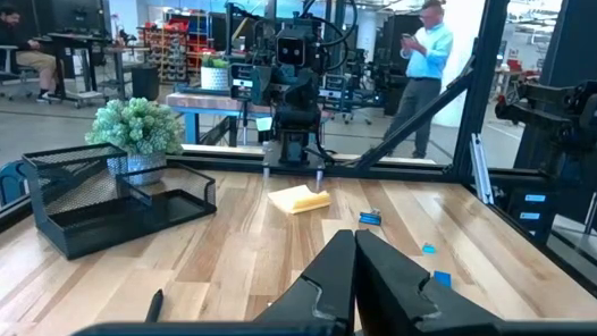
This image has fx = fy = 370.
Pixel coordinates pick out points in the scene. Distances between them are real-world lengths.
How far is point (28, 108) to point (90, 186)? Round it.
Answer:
I'd say 500 cm.
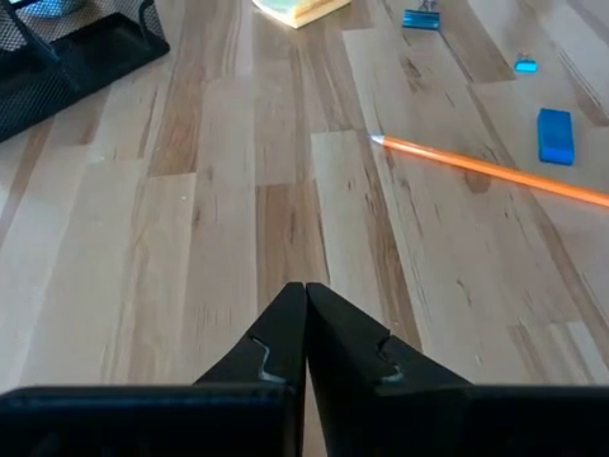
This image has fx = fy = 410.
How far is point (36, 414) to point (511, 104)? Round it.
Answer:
I'd say 38 cm.
